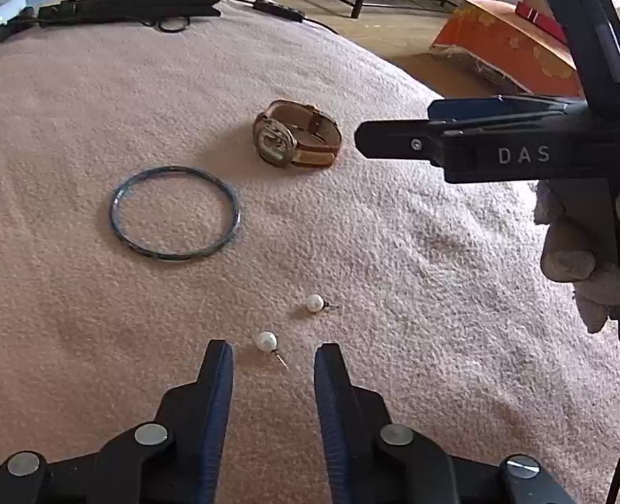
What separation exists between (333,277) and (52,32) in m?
0.391

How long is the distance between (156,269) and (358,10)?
1.823 metres

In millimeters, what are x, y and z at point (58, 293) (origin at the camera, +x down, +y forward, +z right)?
(19, 168, -114)

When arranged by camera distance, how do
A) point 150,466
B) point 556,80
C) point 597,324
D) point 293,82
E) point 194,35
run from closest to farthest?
point 150,466
point 597,324
point 293,82
point 194,35
point 556,80

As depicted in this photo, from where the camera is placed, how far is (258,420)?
0.159 meters

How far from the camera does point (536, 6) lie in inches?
55.83

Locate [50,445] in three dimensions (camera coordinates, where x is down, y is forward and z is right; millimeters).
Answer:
(75, 125, -96)

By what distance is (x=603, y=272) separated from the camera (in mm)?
168

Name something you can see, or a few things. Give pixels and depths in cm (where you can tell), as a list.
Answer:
- pearl earring (266,341): 18.0 cm
- watch (297,135)
- blue bangle (174,217)

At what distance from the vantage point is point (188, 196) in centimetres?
22.8

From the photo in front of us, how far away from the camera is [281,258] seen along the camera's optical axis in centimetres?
21.9

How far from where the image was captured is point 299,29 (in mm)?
468

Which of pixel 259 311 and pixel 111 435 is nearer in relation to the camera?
pixel 111 435

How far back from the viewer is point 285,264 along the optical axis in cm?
21.7

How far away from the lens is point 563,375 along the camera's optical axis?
0.217m

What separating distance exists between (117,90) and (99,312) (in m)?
0.203

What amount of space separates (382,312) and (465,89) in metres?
1.433

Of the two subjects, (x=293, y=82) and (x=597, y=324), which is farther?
(x=293, y=82)
